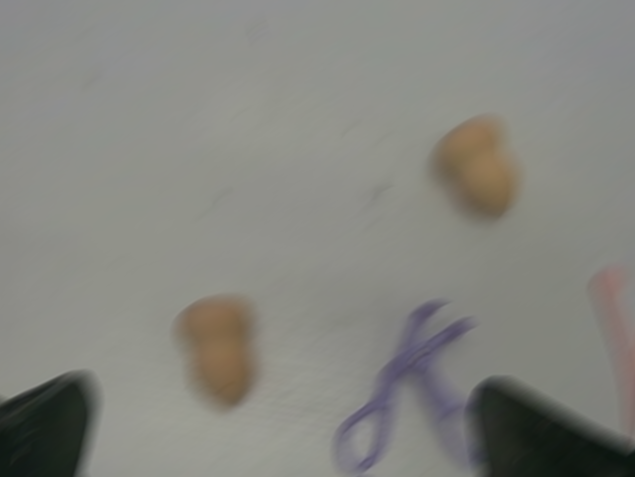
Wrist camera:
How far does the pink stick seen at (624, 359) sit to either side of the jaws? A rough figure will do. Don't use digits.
one hundred eighty-seven millimetres right

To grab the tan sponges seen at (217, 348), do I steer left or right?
left

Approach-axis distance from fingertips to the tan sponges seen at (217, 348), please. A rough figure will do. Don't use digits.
one hundred nineteen millimetres

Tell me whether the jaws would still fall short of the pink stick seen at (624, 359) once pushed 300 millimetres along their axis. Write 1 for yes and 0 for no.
0

